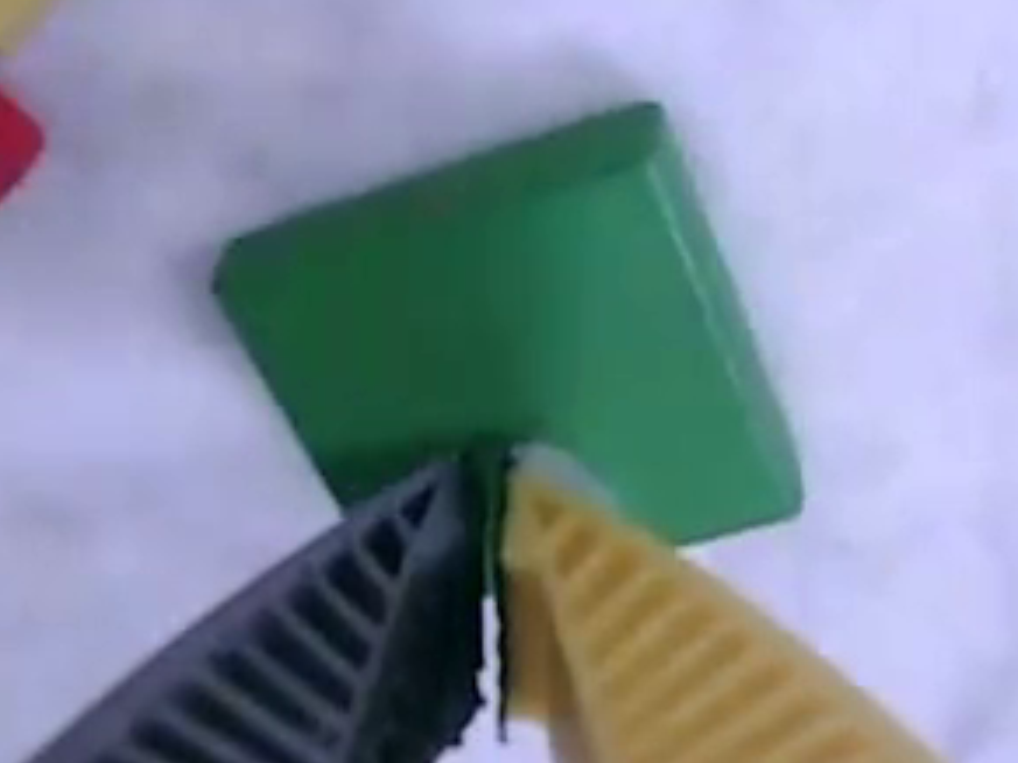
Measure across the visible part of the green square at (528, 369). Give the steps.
True size ≈ 3.6 cm
Edge pixels: (307, 443), (738, 299)
Apparent size = √((738 − 307)² + (443 − 299)²) = 454 px
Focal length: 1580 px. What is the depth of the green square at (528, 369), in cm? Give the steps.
Depth = focal length × true size / apparent size = 1580 × 3.6 / 454 = 12.5 cm
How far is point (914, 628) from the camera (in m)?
0.14
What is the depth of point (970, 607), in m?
0.14
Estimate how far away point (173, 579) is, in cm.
14.2
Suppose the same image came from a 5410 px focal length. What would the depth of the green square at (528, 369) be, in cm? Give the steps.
Depth = focal length × true size / apparent size = 5410 × 3.6 / 454 = 42.9 cm
